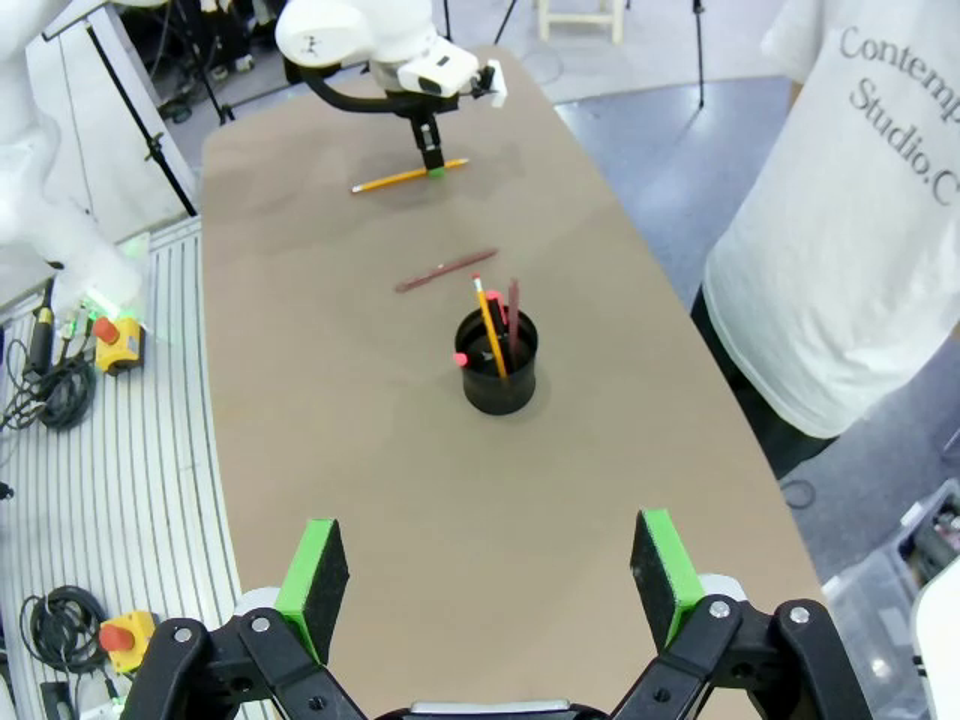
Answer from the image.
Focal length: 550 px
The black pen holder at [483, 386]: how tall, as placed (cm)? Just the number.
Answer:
9.3
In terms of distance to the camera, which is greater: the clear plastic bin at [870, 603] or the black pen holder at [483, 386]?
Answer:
clear plastic bin
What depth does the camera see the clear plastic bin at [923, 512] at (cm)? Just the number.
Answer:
114.5
